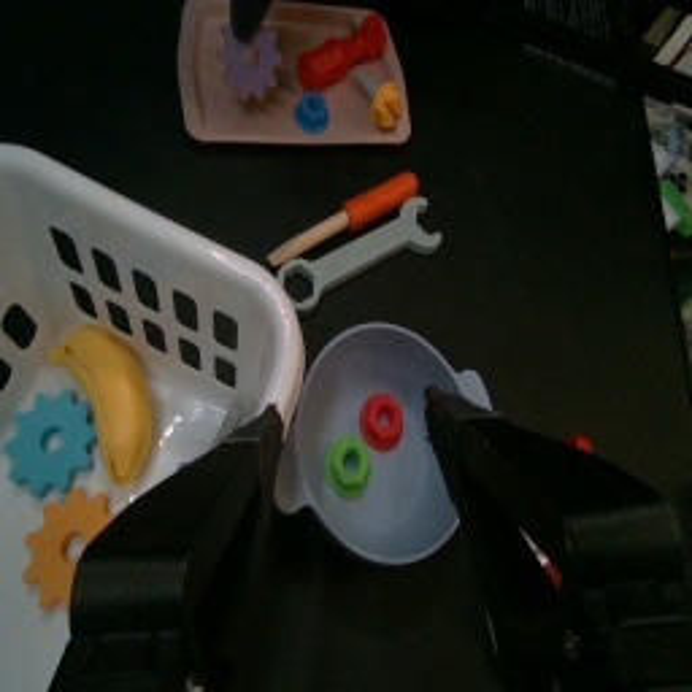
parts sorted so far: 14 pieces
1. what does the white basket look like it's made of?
it seems to be made of plastic.
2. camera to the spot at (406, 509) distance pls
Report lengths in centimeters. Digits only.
30
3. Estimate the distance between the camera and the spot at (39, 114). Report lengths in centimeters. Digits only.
36
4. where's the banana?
the banana is in the white basket, next to the gears.
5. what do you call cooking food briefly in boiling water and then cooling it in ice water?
blanching
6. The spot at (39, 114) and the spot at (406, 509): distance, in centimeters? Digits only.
39
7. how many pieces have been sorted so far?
14 pieces have been sorted so far.
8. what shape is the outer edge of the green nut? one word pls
hexagonal
